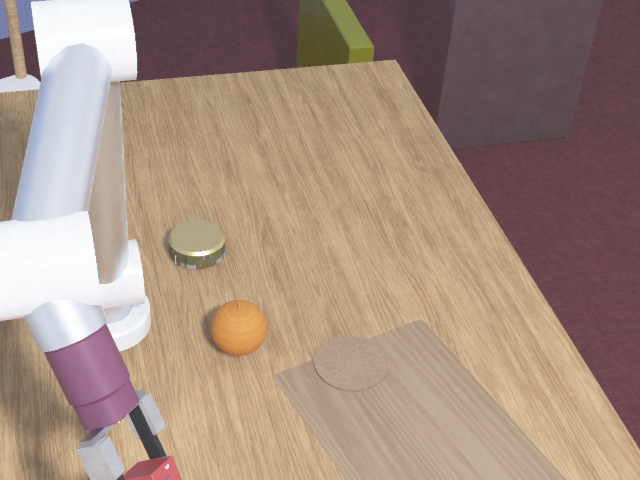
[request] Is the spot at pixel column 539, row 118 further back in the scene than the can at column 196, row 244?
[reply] Yes
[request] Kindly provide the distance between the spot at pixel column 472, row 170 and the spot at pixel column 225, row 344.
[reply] 1.95 m
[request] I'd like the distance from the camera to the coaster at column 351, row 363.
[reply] 1.36 m
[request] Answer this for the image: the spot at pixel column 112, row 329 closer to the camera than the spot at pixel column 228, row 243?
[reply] Yes
